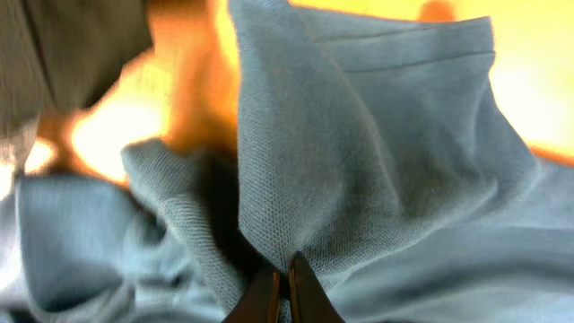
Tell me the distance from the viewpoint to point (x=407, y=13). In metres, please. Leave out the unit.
0.165
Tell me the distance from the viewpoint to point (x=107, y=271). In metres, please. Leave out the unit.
0.198
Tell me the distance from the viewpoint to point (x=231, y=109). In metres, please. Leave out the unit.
0.170
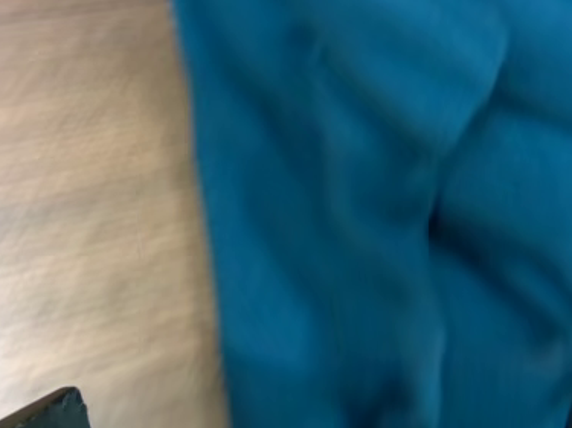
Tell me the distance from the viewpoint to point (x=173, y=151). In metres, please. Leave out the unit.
0.163
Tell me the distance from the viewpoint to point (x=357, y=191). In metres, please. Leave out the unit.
0.166
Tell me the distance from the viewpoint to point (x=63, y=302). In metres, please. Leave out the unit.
0.149
